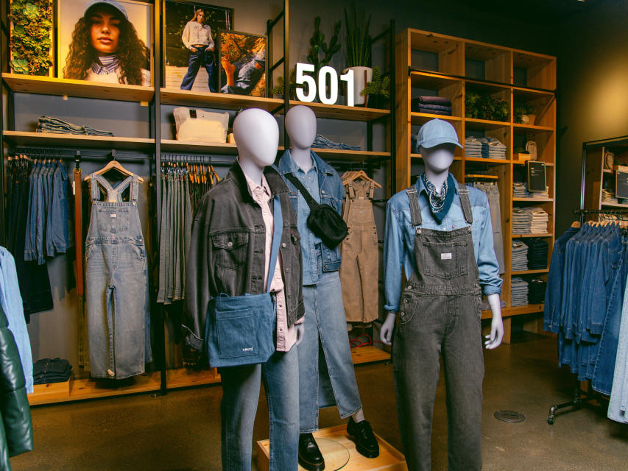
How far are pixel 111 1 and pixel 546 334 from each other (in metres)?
5.68

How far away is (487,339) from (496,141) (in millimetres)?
3578

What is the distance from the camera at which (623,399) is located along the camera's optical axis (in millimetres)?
2646

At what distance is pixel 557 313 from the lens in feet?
10.5

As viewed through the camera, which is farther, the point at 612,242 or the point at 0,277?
the point at 612,242

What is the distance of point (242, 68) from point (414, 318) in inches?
115

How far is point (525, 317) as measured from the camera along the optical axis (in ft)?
18.5

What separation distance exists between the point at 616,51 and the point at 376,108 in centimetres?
288

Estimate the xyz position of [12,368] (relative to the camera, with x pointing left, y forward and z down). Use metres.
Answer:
(0.88, 1.35, 0.39)

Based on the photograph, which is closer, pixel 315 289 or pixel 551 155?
pixel 315 289

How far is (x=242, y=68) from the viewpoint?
13.2ft

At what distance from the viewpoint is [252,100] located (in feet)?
12.9

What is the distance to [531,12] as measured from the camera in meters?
5.51

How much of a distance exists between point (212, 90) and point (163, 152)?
2.31ft

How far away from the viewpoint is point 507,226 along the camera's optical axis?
5113 mm

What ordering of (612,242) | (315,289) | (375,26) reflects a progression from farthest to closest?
1. (375,26)
2. (612,242)
3. (315,289)

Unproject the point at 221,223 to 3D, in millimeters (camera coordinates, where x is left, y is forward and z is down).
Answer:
(352, 1752, -46)

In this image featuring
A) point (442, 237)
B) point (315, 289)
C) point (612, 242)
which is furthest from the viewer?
point (612, 242)

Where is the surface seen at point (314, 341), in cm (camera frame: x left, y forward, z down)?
(0, 242, 56)

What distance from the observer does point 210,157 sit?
4.22m

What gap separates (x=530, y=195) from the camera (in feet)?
17.4

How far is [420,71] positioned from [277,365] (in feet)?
12.0

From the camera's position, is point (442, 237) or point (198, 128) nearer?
point (442, 237)
